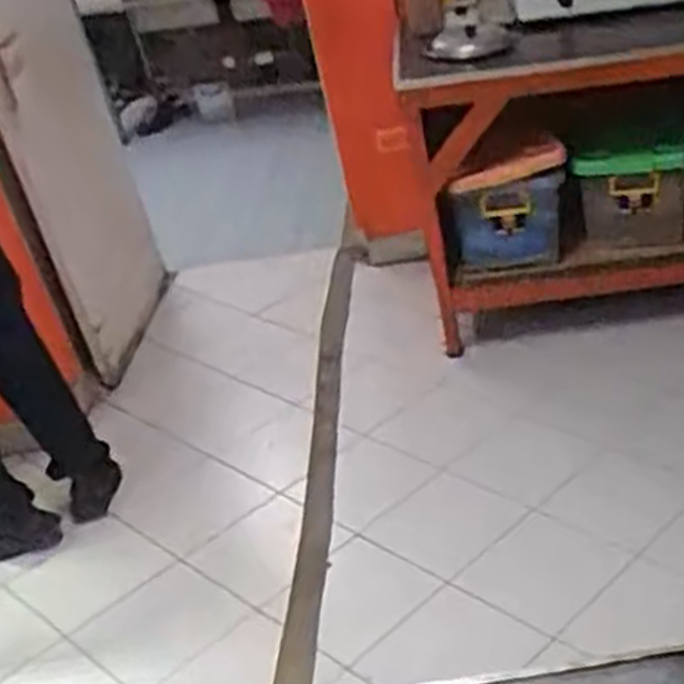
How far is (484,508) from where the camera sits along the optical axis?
216.8 centimetres

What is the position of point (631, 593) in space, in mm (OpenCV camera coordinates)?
(607, 528, 1896)

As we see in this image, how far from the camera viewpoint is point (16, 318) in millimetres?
2345

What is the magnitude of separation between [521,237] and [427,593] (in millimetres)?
1162

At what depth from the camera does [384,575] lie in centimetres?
211.2

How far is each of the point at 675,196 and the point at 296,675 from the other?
1611 mm

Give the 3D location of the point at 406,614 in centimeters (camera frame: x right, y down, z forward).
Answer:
(13.6, 58.1, 199.1)

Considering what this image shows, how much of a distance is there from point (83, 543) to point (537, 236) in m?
1.445

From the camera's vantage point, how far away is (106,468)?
105.75 inches

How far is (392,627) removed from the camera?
1953mm

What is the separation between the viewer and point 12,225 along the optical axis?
285.0 centimetres

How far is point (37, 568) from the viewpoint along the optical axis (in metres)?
2.365

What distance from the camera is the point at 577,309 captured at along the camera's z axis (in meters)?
2.687

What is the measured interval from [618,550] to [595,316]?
90.7 cm

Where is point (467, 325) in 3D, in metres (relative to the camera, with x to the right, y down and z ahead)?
(0.387, -0.046, 2.928)

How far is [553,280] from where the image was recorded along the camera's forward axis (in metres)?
2.718
